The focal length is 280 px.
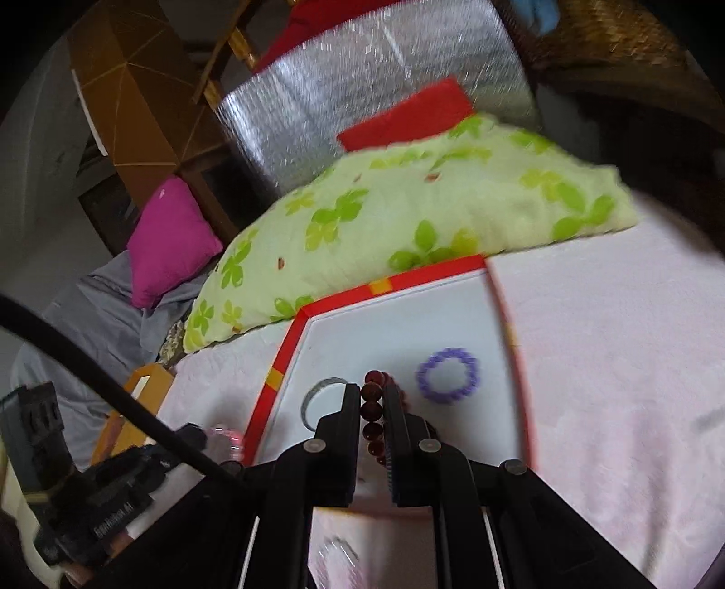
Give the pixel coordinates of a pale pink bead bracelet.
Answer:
(338, 560)

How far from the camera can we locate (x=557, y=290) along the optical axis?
0.829ft

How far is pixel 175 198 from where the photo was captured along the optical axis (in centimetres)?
67.8

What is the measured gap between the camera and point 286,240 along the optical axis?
0.423 m

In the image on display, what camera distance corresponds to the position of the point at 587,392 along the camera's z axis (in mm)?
168

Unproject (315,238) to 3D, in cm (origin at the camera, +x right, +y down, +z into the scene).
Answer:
(-7.6, -11.9, 39.4)

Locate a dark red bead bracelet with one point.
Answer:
[372,424]

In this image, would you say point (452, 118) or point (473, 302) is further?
point (452, 118)

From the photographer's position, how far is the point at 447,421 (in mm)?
209

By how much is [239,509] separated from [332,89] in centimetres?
97.2

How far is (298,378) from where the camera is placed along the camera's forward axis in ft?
1.092

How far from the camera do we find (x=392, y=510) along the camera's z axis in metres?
0.174

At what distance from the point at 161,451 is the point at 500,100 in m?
0.986

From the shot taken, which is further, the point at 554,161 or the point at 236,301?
the point at 236,301

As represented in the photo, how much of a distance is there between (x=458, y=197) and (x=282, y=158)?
813mm

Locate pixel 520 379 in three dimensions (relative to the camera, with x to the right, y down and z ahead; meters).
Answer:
(0.119, 0.047, 0.190)

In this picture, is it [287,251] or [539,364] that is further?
[287,251]

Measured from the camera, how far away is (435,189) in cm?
31.4

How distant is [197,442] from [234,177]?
103.9 cm
